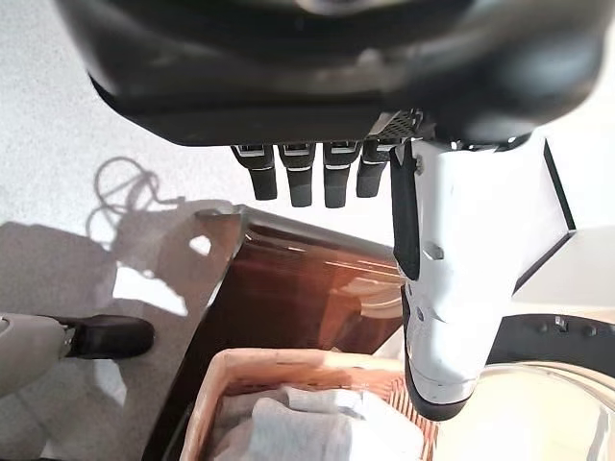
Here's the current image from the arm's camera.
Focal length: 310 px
Is it the case that pixel (572, 222) is closer to the camera than pixel (26, 81)? Answer: No
how far between pixel (133, 332) and pixel (159, 388)
Reply in plain English. Answer: My estimate is 0.112 m.
How far does pixel (35, 216) lie from the point of view of this shot? Reply in plain English. Answer: 0.459 m.
